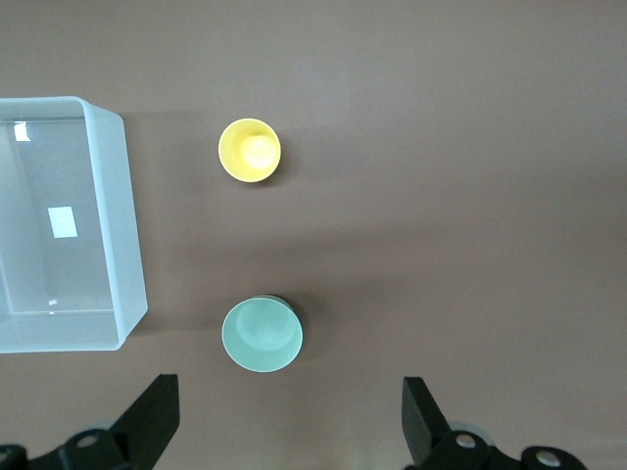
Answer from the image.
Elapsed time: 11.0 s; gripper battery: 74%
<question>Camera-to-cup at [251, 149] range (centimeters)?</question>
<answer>54.7 cm.</answer>
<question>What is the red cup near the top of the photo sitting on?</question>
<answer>That cup is yellow, and it's on a plain grey-brown surface.</answer>
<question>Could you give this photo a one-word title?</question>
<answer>Tabletop</answer>
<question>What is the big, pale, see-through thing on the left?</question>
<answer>It is a translucent plastic bin or container.</answer>
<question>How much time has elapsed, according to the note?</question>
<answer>11.0 s</answer>
